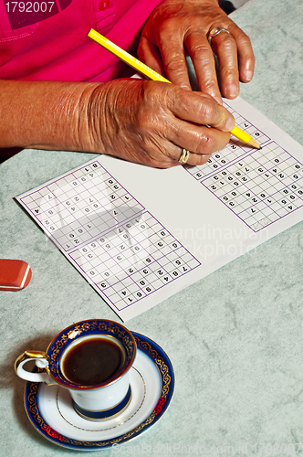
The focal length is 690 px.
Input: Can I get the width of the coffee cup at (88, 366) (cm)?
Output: roughly 7.0 cm
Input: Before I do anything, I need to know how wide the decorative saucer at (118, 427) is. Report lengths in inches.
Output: roughly 4.3 in
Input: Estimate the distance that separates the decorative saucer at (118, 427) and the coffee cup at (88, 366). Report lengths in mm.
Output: roughly 51 mm
